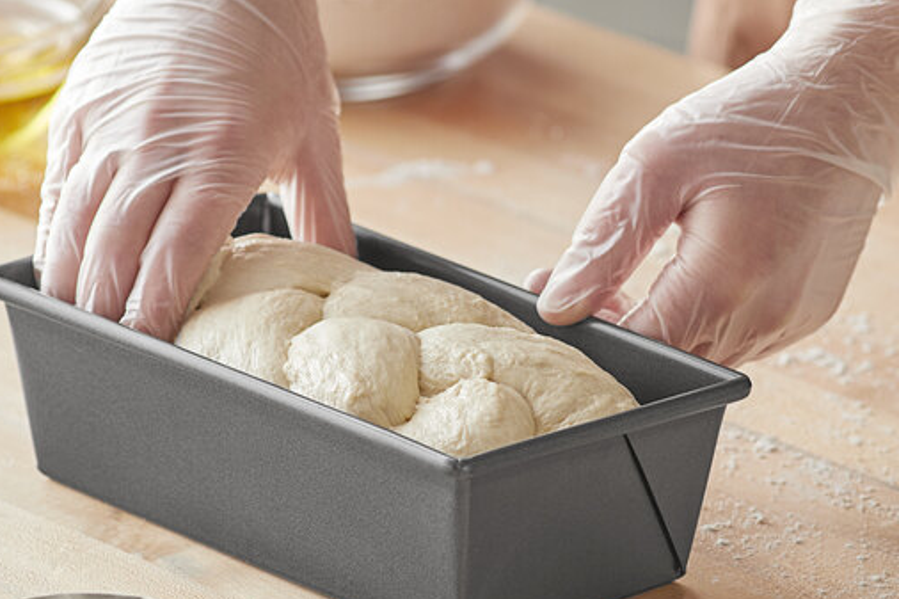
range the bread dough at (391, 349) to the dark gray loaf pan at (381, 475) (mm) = 66
